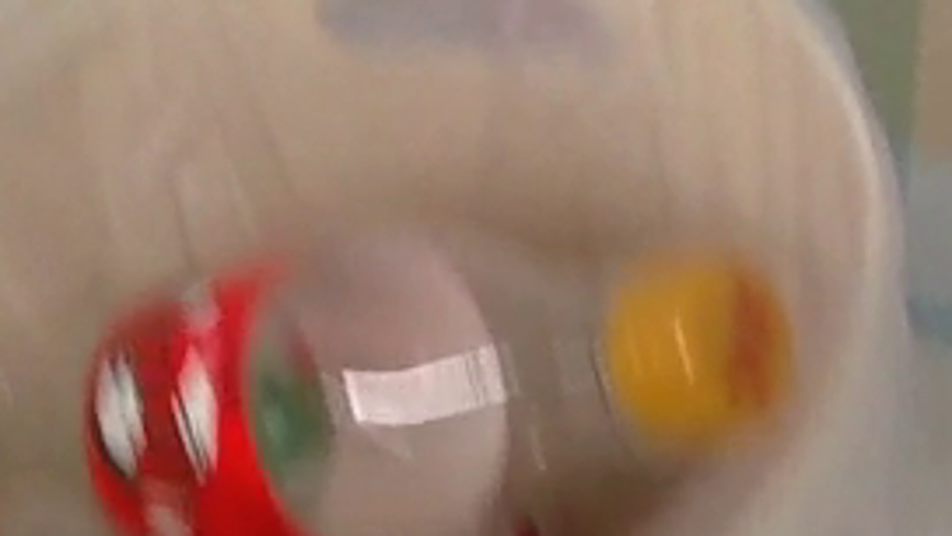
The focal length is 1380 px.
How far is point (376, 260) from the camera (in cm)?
27.3
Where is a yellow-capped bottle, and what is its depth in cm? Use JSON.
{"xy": [334, 404], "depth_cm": 25.9}
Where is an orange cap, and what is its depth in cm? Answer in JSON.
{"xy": [694, 324], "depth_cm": 21.4}
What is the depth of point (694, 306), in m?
0.215
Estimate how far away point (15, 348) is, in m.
0.399
